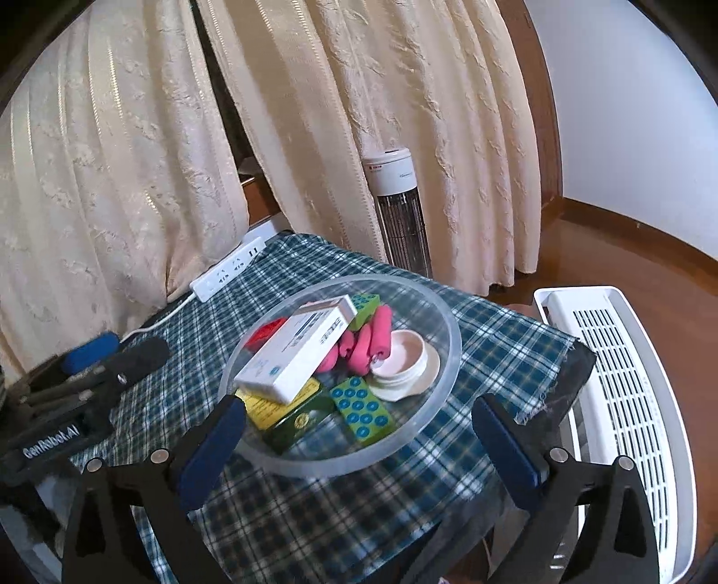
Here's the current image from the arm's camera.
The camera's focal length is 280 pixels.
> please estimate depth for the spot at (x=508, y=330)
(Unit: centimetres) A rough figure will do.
Roughly 23 centimetres from the viewpoint.
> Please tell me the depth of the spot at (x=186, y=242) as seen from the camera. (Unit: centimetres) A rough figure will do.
52 centimetres or so.
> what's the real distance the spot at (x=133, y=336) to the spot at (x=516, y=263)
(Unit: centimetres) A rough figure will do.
It comes to 161 centimetres.
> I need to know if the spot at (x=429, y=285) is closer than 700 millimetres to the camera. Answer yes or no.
yes
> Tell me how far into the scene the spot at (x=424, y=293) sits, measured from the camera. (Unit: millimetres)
Looks like 259 millimetres.
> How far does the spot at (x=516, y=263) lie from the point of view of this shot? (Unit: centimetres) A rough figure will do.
The spot at (x=516, y=263) sits about 128 centimetres away.
